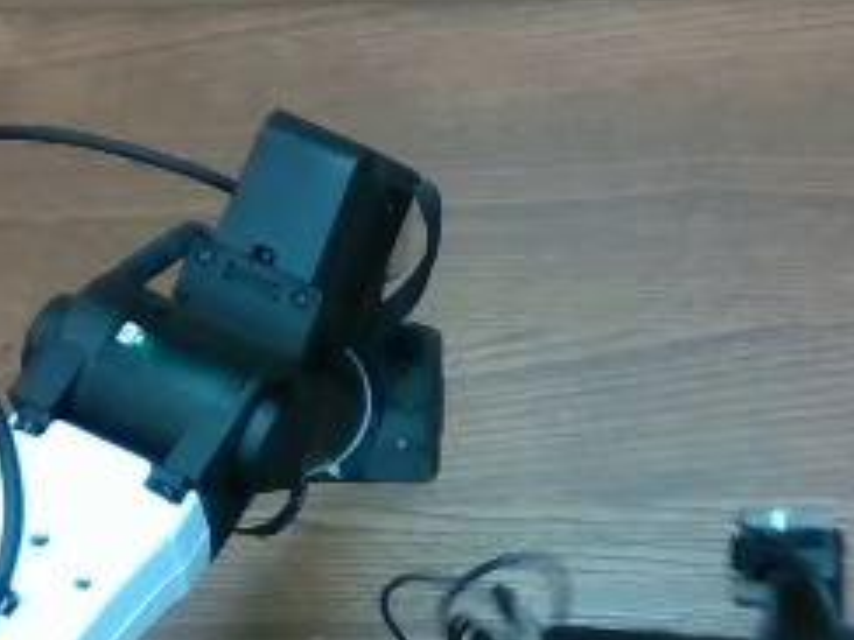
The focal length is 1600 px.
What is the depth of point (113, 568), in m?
0.457
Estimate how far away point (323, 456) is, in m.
0.609
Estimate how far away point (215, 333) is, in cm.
49.0
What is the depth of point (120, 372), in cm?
48.0
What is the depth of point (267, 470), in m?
0.502
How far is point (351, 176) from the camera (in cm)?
52.6
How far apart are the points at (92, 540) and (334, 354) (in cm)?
17.9
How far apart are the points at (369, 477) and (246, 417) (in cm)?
17.7
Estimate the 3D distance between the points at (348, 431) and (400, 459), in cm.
4.3
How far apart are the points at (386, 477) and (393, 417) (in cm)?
2.4
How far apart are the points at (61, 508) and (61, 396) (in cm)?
3.7
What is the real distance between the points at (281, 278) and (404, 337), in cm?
12.4
